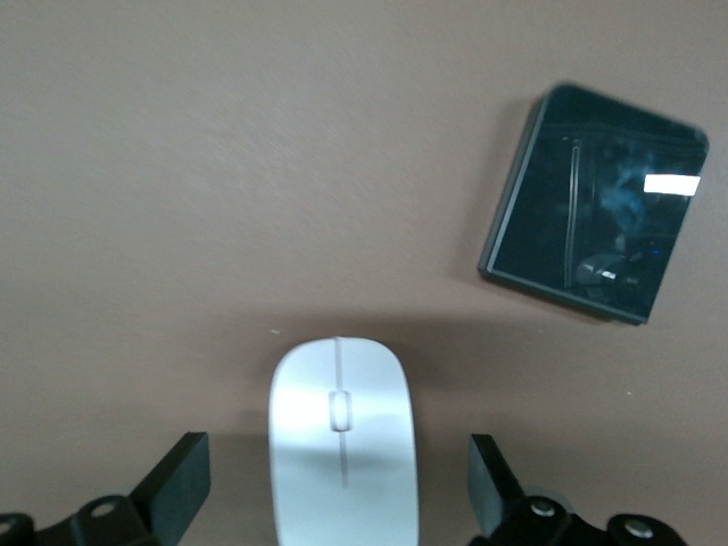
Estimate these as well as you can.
Measured from the camera, pixel (230,250) is 187 mm away.
The 3D distance between the white mouse near (342,444) and the phone near (595,218) comes to 129 mm.
Measured from the camera, the phone near (595,218) is 170 mm away.
Between the white mouse near (342,444) and pixel (447,266), the one that comes first in depth is the white mouse near (342,444).
The camera is separated from pixel (490,415) by 197 mm.
In camera coordinates, pixel (248,507) has a depth of 197 mm.
